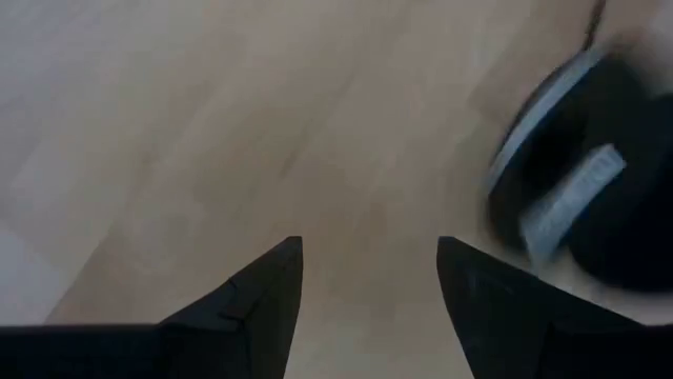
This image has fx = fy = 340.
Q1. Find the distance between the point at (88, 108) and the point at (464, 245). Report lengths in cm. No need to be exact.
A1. 15

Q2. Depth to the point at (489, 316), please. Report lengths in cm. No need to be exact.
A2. 7

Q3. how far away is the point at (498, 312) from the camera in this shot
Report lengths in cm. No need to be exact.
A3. 7

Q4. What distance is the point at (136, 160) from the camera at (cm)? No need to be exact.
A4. 13

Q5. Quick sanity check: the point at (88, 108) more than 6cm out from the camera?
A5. yes

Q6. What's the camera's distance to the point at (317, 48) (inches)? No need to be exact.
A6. 5

